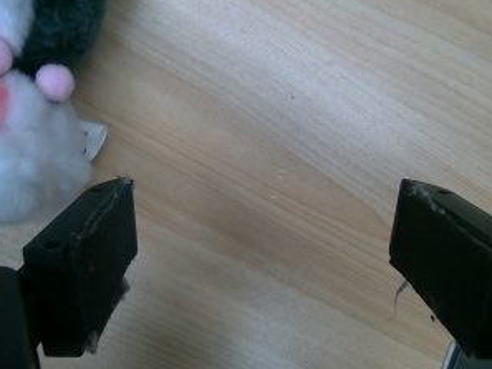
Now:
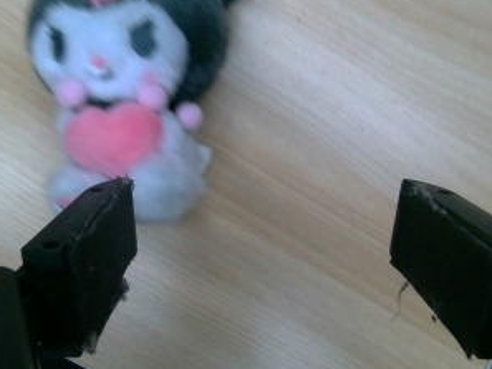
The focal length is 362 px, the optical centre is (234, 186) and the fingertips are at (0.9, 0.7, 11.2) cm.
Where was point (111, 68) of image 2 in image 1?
out of view
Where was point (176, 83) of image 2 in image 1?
[20, 33]
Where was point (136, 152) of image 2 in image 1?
out of view
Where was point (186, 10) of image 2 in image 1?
out of view
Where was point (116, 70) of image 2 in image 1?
out of view
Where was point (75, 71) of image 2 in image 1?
out of view
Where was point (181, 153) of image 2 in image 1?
[38, 129]
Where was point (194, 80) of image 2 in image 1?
[50, 30]
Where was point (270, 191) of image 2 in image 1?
[186, 175]
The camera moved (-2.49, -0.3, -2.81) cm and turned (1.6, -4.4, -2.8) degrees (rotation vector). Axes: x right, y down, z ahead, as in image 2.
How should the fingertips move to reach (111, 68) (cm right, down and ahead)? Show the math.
Match in image 1: out of view, so can't triangulate
Depth by eye: about 11.9 cm
Right of the camera = (x - centre x) * depth / focal length = (111 - 234) * 11.9 / 362 = -4.0 cm
Down from the camera = (y - centre y) * depth / focal length = (68 - 186) * 11.9 / 362 = -3.9 cm
Offset = (right, down, depth) - fingertips = (-4.0, -3.9, 11.9) - (0.9, 0.7, 11.2) = (-4.9, -4.6, 0.7) cm
Would closing now pinch that exact spot? no
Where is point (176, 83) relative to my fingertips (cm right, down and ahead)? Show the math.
Match in image 1: (20, 33)
Lens distortion: small
Corrected for the turn = (20, 33) rotated by (-1.6, 4.4, 2.8) degrees = (65, 42)
Shift in x = 65 - 176 = -111 px
Pixels from centre = 65 - 234 = -169 px
Depth = (focal length * move right - pixels from centre * move ahead) / shift = (362 * (-2.49) - (-169) * (-2.81)) / (-111) = (-901.38 - 474.89) / (-111) = -1376.27 / (-111) = 12.4 cm
Right of the camera = (x - centre x) * depth / focal length = (176 - 234) * 12.4 / 362 = -2.0 cm
Down from the camera = (y - centre y) * depth / focal length = (83 - 186) * 12.4 / 362 = -3.5 cm
Offset = (right, down, depth) - fingertips = (-2.0, -3.5, 12.4) - (0.9, 0.7, 11.2) = (-2.9, -4.2, 1.2) cm
Would closing now pinch that exact spot? no
